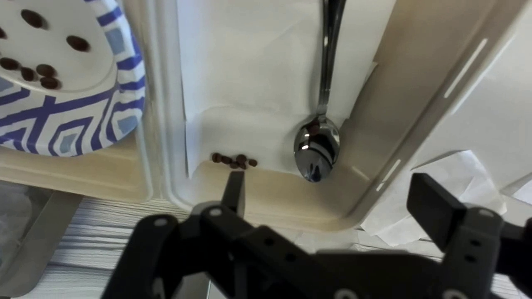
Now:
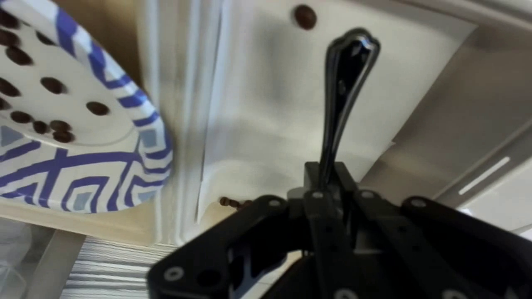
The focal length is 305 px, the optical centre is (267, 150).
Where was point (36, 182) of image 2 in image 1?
[25, 127]
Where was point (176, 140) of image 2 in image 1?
[146, 51]
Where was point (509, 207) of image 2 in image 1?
[515, 142]
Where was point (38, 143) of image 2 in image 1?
[27, 92]
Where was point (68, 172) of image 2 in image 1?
[55, 117]
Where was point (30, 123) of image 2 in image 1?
[19, 70]
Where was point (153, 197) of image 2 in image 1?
[135, 130]
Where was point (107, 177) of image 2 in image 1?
[91, 117]
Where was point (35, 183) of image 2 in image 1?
[24, 128]
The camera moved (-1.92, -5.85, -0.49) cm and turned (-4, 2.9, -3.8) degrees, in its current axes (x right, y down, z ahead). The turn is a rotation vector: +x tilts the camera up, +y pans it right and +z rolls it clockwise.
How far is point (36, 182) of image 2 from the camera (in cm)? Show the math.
Match in image 1: (25, 127)
Lens distortion: small
Corrected for the turn = (25, 127) rotated by (4, -2.9, 3.8) degrees = (-1, 87)
Parallax in y = 87 − 182 = -95 px
Pixels from centre = 87 − 150 = -63 px
Depth = (focal length × move down − pixels from centre × move ahead) / parallax = (305 × (-5.85) − (-63) × (-0.49)) / (-95) = (-1784.25 − 30.87) / (-95) = -1815.12 / (-95) = 19.1 cm
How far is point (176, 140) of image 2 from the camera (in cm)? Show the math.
Match in image 1: (146, 51)
Lens distortion: small
Corrected for the turn = (146, 51) rotated by (4, -2.9, 3.8) degrees = (132, 16)
Parallax in y = 16 − 140 = -124 px
Pixels from centre = 16 − 150 = -134 px
Depth = (focal length × move down − pixels from centre × move ahead) / parallax = (305 × (-5.85) − (-134) × (-0.49)) / (-124) = (-1784.25 − 65.66) / (-124) = -1849.91 / (-124) = 14.9 cm
